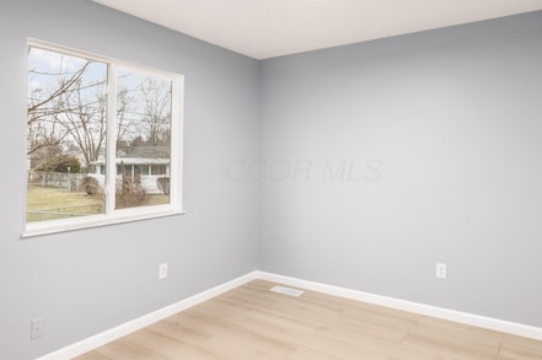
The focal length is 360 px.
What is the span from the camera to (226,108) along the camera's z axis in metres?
3.94

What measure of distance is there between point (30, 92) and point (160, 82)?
1.09 metres

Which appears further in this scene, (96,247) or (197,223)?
(197,223)

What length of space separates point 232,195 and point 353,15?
2238 mm

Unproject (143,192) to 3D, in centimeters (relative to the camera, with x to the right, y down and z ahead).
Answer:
(-114, 11, 337)

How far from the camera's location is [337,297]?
12.3ft

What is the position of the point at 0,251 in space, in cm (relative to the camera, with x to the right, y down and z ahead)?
(-166, 44, 241)

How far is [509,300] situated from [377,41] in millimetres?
2614

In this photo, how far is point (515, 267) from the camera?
2793 millimetres

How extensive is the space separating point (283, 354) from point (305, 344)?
221mm

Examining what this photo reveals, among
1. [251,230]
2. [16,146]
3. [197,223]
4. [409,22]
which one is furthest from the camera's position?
[251,230]

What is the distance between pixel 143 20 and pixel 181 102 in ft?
2.49

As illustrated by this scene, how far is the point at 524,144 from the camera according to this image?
2724mm

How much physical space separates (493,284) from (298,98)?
2651 mm

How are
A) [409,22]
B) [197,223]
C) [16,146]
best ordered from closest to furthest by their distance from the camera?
[16,146]
[409,22]
[197,223]

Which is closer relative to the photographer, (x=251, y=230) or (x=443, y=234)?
(x=443, y=234)

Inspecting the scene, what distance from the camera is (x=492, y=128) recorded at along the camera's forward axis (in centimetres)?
286

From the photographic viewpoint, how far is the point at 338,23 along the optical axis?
3096 mm

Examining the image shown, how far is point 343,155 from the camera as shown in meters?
3.73

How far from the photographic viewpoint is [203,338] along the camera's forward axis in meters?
2.97

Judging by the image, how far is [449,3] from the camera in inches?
101

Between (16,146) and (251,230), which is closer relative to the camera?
(16,146)

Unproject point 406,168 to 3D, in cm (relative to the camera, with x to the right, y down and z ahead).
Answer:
(129, -11, 331)
